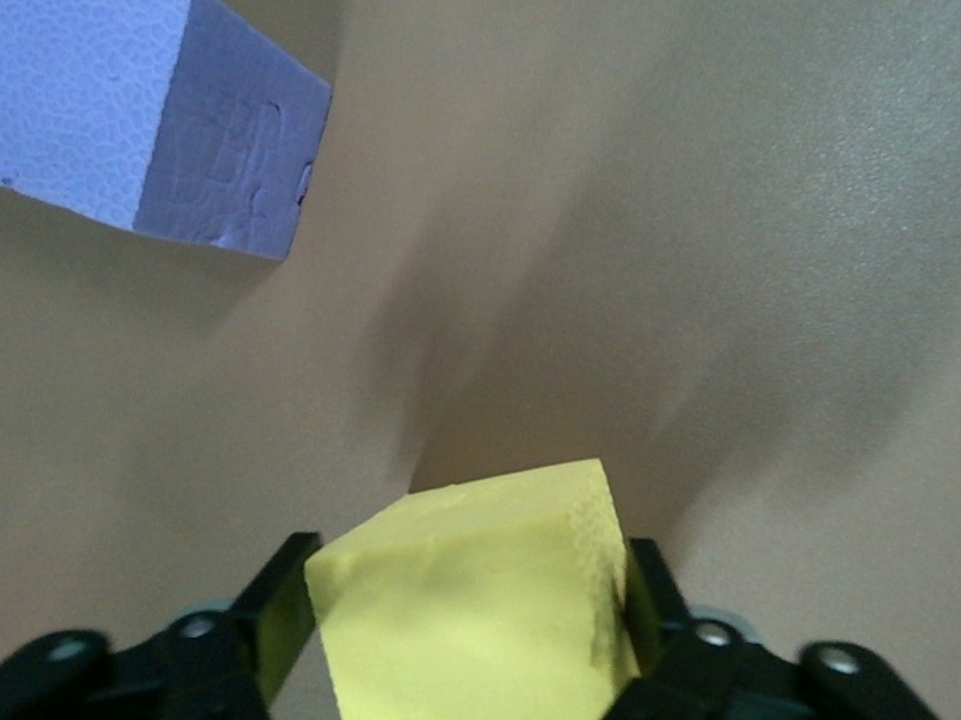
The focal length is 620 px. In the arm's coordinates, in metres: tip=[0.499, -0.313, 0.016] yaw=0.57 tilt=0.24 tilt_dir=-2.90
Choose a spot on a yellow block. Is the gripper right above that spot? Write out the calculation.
Yellow block: pixel (476, 592)
Going straight down, the gripper lands at: (473, 578)
Error right in the picture ≈ 0.013 m
Error up in the picture ≈ 0.012 m (measured parallel to the ground, though from here the point appears below the landing spot)
Picture right, in the arm's axes = (cos(yaw), sin(yaw)) = (cos(0.57), sin(0.57)) = (0.842, 0.540)
Picture up, in the arm's axes = (-sin(yaw), cos(yaw)) = (-0.540, 0.842)
Move = error right × picture right + error up × picture up = 0.013 × (0.842, 0.540) + 0.012 × (-0.540, 0.842) = (0.004, 0.017) m
New position = tip + move = (0.499, -0.313) + (0.004, 0.017) = (0.503, -0.296) m
Distance to move = √(0.004² + 0.017²) = 0.017 m
Lined up (within 0.02 m)? 0.017 < 0.02, so yes
